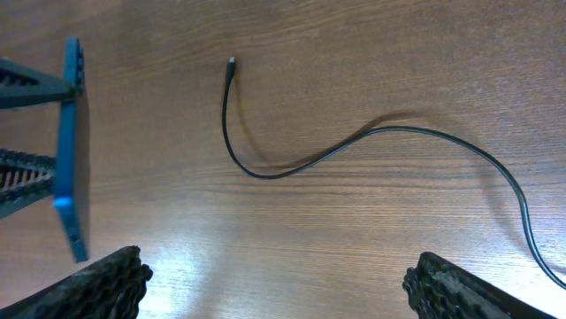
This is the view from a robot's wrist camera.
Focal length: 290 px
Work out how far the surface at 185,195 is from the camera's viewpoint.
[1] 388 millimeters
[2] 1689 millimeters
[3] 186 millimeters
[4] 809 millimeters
1
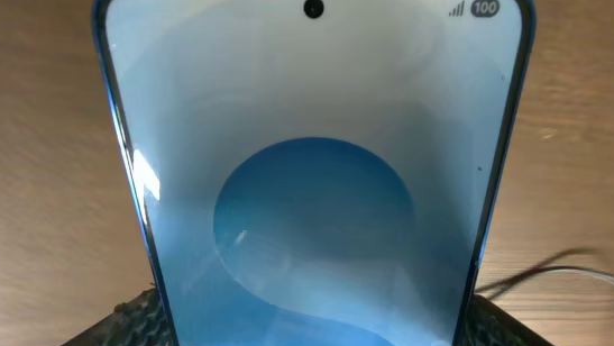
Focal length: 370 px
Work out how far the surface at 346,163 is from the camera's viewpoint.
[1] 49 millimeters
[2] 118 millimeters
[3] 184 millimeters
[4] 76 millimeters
4
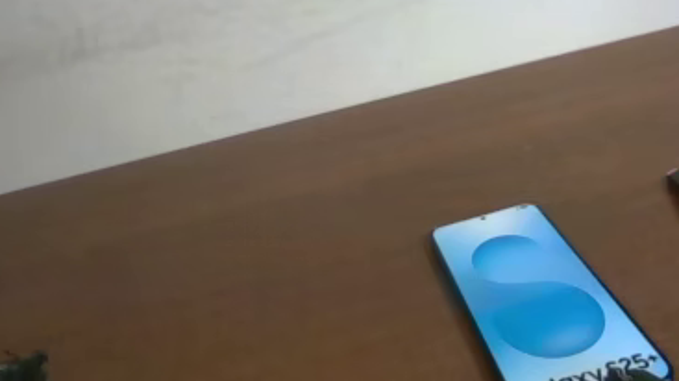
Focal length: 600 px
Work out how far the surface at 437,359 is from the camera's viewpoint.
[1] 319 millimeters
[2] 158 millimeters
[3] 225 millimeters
1
